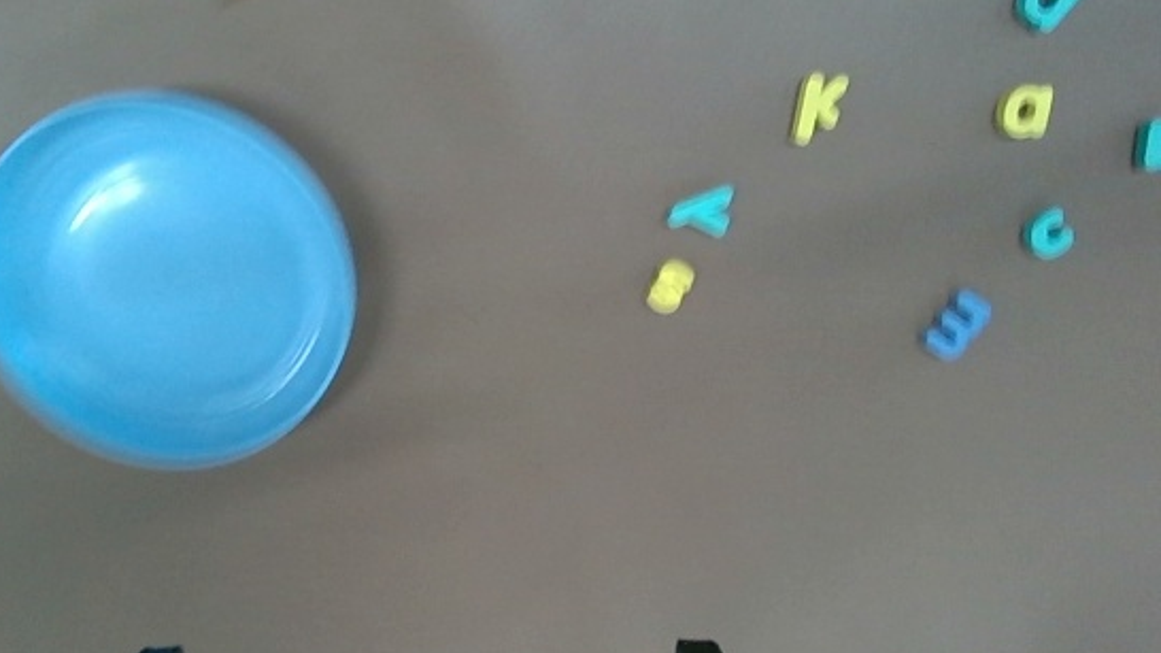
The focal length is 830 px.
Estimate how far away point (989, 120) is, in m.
0.445
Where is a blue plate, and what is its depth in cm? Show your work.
Pixel: (156, 258)
Edges: (158, 92), (158, 466)
Span in pixels = 466 - 92 = 374 px
True span ~ 20.4 cm
Distance from the camera = focal length * true span / span in pixels = 830 * 20.4 / 374 = 45.3 cm
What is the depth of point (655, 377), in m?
0.483
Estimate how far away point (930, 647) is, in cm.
55.7
